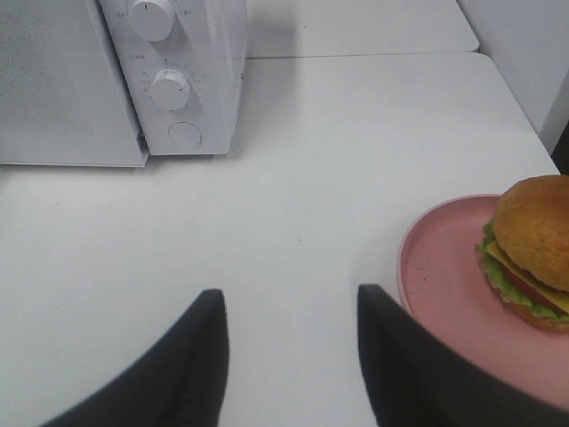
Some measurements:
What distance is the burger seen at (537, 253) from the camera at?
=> 33.7 cm
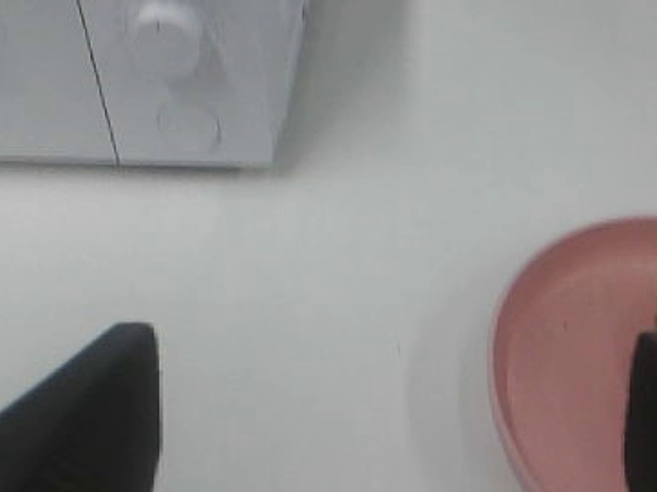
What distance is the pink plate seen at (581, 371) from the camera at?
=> 43.5 cm
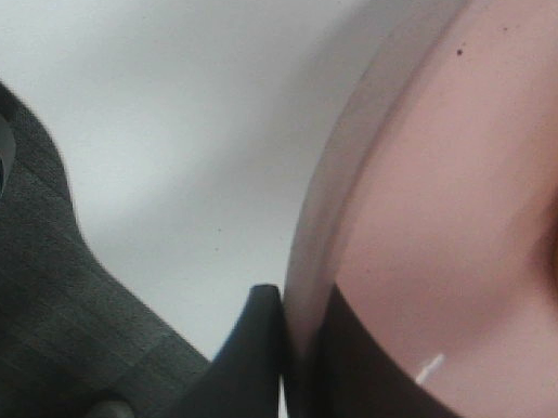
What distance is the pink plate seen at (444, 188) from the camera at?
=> 11.8 cm
